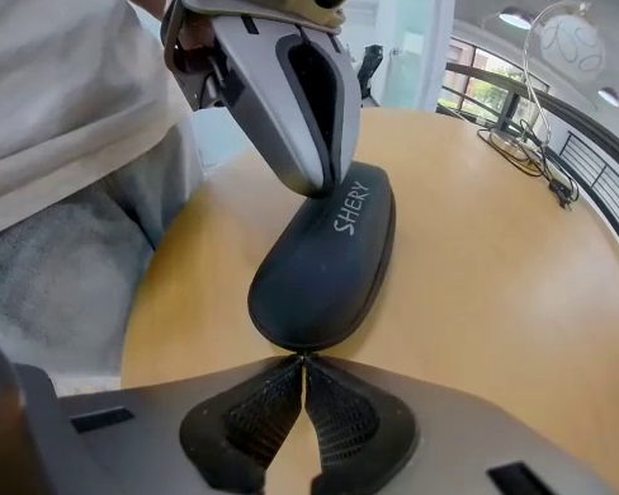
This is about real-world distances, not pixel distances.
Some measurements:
Next, the distance between the point at <155, 303> and the point at <365, 328>. Tell me briefly.
Roughly 0.182 meters in a straight line.
Next, the distance between the point at <335, 175> and the point at <156, 380>. Tell me briefly.
Roughly 0.189 meters in a straight line.
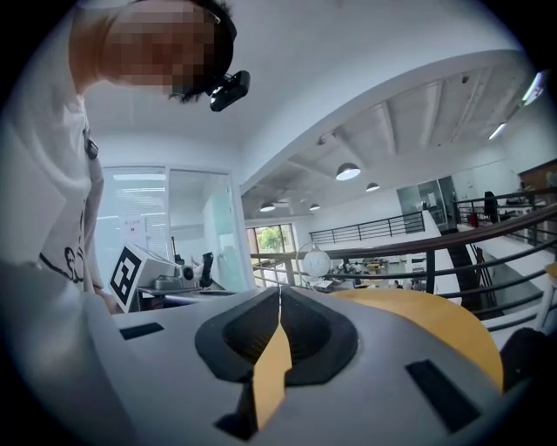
Next, the distance between the point at <277, 234> and the point at <387, 221>. Tell me briefly.
Roughly 4.585 meters in a straight line.
Next, the distance between the point at <227, 228> and the point at <385, 165>. Tell me briefly.
Roughly 5.843 meters in a straight line.
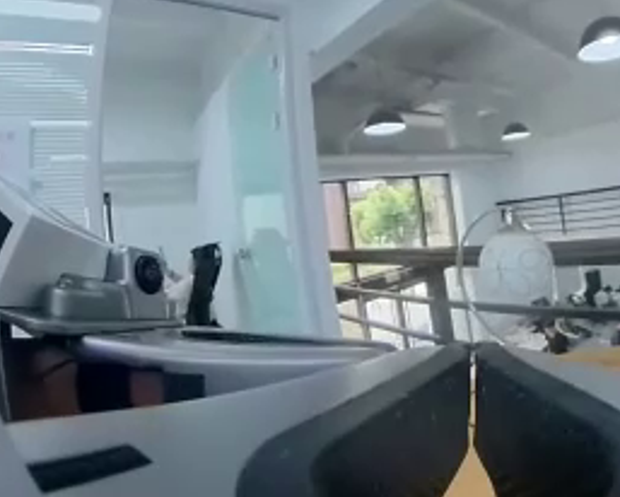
Next, the distance between the point at <577, 97> and the point at <232, 18>. Tell me briefly.
Roughly 4.625 meters in a straight line.
Next, the distance between the point at <358, 184> and the point at <326, 442>. Tell me briefly.
Roughly 5.594 meters in a straight line.
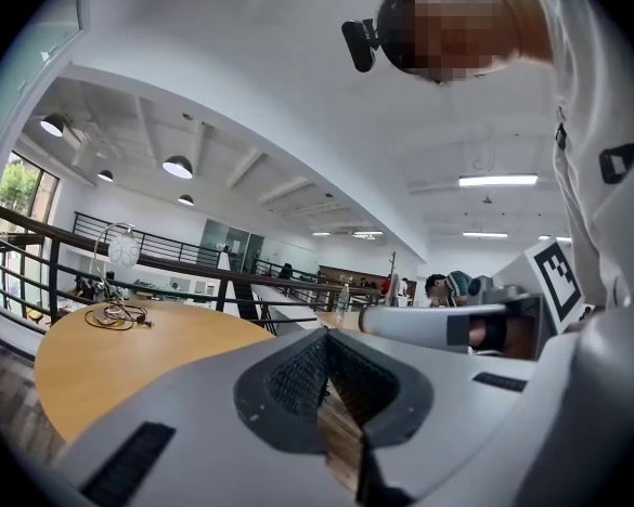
Next, the distance between the point at <260, 177> and the point at <243, 184>. Tell me briefly.
Roughly 1.039 meters in a straight line.
Next, the distance between the point at <367, 180> and the point at <205, 251>. Tell me briefly.
Roughly 5.726 meters in a straight line.
